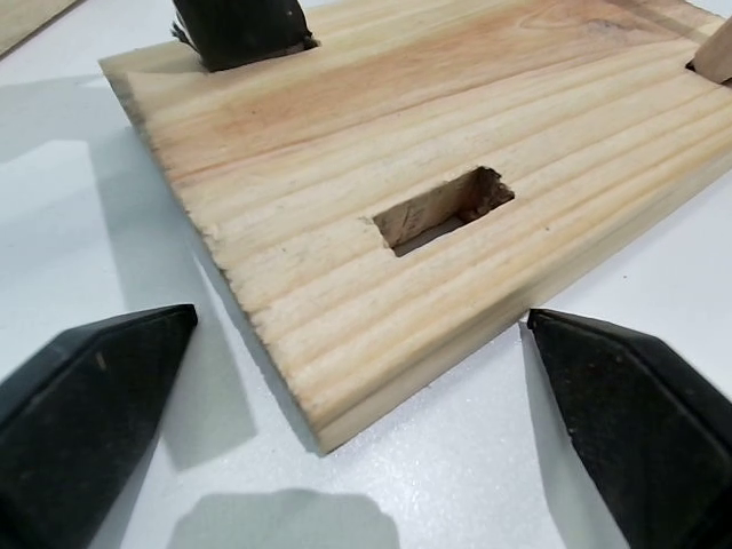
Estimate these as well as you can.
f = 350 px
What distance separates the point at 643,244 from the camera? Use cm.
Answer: 12 cm
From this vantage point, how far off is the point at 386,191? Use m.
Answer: 0.09 m
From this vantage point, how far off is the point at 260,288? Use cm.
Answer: 8 cm
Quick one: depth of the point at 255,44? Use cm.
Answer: 12 cm
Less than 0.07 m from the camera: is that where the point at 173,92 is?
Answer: no
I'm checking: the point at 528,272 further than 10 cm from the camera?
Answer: no
